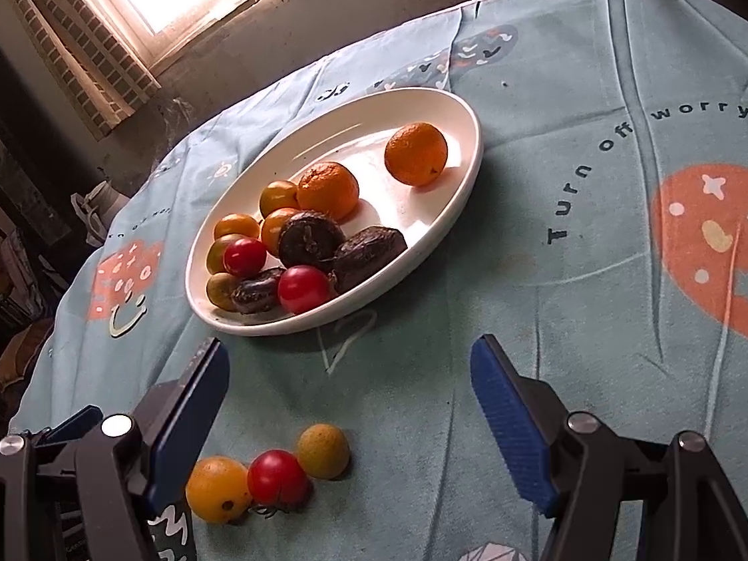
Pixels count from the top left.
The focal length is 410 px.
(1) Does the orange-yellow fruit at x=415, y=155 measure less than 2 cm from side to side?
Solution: No
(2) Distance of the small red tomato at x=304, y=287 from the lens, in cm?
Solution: 23.3 cm
